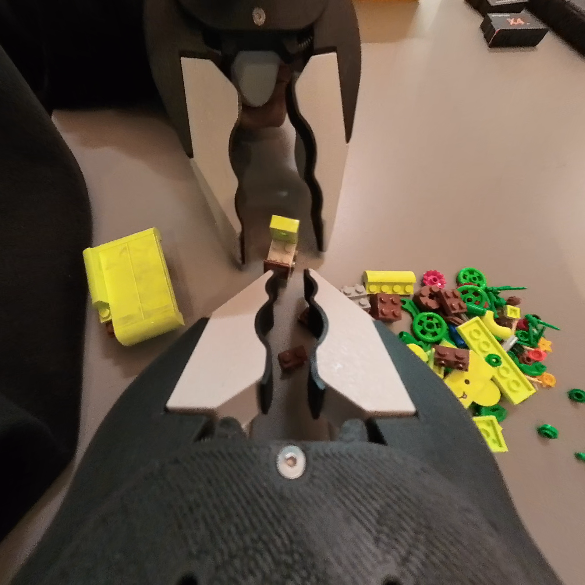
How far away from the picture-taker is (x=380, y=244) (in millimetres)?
180

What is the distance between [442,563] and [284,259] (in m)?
0.14

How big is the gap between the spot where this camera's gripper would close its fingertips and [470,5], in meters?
0.41

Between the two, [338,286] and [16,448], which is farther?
[338,286]

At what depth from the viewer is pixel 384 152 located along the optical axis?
210mm

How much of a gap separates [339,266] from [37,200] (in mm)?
187

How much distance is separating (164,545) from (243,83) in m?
0.19

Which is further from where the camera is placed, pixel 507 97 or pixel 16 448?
pixel 507 97

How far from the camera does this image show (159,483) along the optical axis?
4.7cm

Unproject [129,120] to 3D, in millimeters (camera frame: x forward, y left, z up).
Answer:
(211, 141, 148)

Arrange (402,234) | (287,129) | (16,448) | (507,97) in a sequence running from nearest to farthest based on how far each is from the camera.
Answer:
1. (16,448)
2. (402,234)
3. (287,129)
4. (507,97)

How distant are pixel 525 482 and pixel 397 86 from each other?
0.32 meters

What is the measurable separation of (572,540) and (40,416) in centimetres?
27.4

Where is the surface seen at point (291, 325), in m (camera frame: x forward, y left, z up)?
(0.158, 0.000, -0.021)

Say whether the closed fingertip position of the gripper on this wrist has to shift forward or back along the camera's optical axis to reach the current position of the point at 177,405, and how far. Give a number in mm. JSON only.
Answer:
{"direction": "back", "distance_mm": 89}

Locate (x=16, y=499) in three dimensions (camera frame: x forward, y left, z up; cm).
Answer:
(11.1, 12.5, -9.4)

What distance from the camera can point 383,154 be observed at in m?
0.21

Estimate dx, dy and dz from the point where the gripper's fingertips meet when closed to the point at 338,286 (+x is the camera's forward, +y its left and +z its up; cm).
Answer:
(1.5, -3.1, -1.1)

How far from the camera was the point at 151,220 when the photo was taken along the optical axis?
0.588 ft

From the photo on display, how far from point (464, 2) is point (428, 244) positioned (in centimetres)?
35.0

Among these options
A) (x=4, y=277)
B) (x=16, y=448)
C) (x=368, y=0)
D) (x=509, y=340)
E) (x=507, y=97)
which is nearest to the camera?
(x=16, y=448)

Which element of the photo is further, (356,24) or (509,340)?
(509,340)

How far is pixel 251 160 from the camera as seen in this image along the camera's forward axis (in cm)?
20.2

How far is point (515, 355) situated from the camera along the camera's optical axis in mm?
154

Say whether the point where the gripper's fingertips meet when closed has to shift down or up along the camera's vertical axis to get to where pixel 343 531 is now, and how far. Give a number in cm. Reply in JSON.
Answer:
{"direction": "down", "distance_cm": 5.5}

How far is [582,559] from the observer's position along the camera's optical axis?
0.12m

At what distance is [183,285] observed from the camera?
16.4cm
